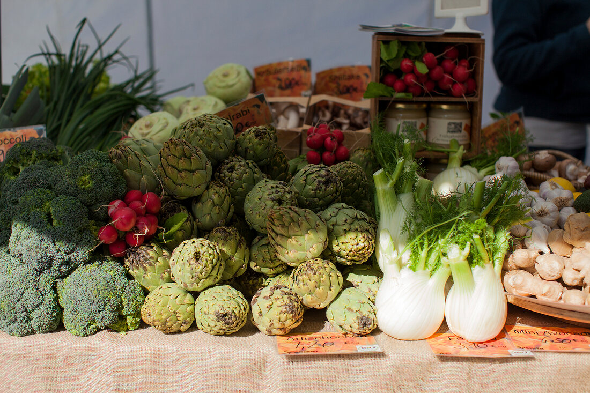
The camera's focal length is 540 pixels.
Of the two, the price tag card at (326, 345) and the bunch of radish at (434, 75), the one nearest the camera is the price tag card.
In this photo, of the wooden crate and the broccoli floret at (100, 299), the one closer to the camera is the broccoli floret.
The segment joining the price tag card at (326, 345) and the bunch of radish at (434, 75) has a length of 3.0 ft.
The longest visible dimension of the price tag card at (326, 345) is 0.6 ft.
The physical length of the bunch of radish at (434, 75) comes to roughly 0.9 ft.
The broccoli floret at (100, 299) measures 0.6 ft across.
